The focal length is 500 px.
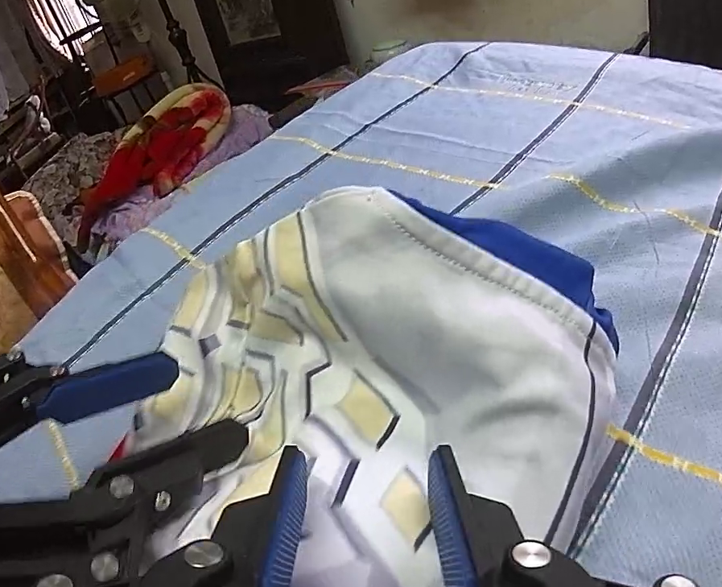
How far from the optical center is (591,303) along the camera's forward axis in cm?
16.5

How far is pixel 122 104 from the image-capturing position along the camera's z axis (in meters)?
2.611

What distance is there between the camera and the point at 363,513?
0.122 metres

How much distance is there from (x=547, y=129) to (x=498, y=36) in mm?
1114

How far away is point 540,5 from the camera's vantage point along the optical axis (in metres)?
1.118

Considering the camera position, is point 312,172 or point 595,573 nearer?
point 595,573

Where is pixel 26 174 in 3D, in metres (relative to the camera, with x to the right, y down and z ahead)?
(-2.445, -0.935, 2.963)

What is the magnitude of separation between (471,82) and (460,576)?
498mm

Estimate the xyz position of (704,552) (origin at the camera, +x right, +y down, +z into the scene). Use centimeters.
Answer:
(12.3, 8.8, 12.6)

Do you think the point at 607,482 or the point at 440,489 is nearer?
the point at 440,489

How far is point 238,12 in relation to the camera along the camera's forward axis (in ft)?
5.205

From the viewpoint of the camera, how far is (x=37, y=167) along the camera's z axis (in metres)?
3.018

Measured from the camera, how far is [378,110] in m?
0.477

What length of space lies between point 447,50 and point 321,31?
1168 millimetres

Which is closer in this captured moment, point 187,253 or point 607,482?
point 607,482

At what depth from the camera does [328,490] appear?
0.130m

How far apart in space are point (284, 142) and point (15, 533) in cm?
43.7

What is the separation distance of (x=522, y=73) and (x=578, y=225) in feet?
0.904

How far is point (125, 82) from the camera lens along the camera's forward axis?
2.371m

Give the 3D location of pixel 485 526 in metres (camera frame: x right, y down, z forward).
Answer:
(0.024, 0.045, 0.086)

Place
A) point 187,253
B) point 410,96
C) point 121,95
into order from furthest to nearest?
point 121,95
point 410,96
point 187,253

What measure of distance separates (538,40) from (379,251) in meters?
1.337

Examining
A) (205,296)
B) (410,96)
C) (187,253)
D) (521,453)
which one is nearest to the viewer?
(521,453)
